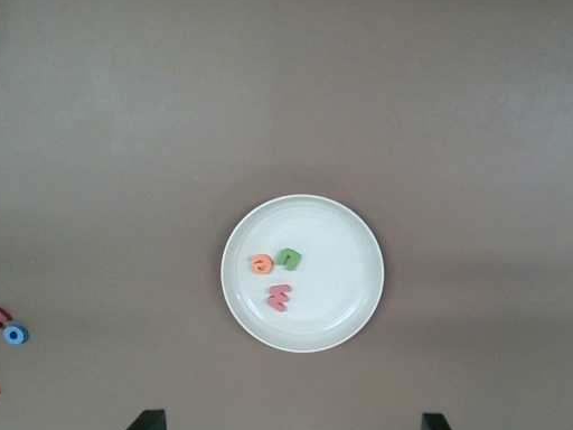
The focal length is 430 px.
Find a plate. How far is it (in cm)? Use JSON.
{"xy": [331, 297], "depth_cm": 55.5}
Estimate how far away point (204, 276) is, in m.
0.55
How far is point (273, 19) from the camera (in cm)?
48.8
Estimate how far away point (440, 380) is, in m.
0.58
